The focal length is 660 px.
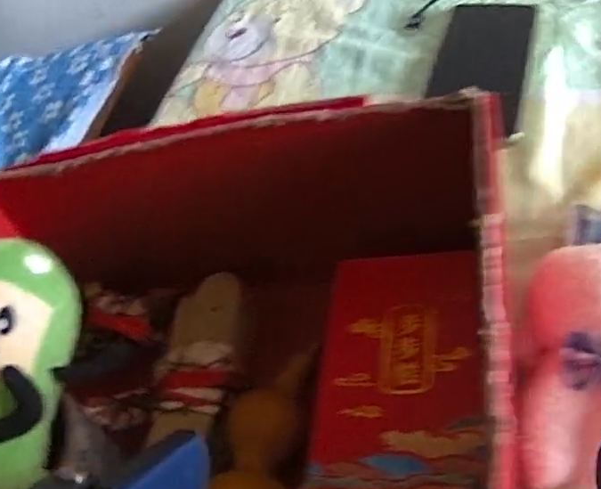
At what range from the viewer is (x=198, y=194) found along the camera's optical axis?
0.34 meters

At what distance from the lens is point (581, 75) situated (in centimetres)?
44.8

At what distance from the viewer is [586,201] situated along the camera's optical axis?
0.38 m

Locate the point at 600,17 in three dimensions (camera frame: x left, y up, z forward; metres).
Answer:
(-0.241, 0.192, 0.486)

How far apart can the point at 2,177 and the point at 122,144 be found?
0.278ft

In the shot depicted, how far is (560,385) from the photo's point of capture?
0.896ft

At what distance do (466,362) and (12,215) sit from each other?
0.28 metres

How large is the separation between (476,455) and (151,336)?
0.652ft

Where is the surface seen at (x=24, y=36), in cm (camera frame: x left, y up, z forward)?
(39.8, 29.2, 85.1)

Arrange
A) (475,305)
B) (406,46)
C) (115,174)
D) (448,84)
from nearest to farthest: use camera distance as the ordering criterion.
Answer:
(475,305)
(115,174)
(448,84)
(406,46)

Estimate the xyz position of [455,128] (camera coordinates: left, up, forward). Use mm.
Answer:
(-67, 51, 281)

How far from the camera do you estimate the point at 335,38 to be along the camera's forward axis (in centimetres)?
56.1

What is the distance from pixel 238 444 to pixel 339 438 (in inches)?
2.27

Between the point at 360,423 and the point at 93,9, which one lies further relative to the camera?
the point at 93,9

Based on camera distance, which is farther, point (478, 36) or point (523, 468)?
point (478, 36)

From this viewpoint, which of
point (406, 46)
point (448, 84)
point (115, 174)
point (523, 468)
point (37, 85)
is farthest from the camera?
point (37, 85)

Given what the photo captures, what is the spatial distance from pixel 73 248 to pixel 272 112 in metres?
0.17

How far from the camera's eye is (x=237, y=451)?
1.025 ft

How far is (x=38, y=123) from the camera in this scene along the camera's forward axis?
0.67 meters

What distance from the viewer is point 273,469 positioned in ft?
0.99

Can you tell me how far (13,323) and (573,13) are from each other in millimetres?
474

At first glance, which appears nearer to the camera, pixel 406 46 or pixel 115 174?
pixel 115 174

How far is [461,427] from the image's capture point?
270mm
